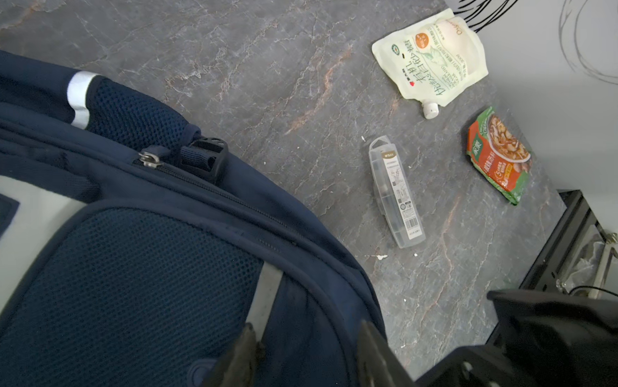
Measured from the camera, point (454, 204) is 36.3cm away.
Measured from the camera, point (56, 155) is 14.0cm away.
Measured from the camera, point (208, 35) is 28.3cm away.
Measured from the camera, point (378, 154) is 31.0cm away.
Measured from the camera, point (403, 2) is 42.0cm away.
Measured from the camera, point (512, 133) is 44.9cm away.
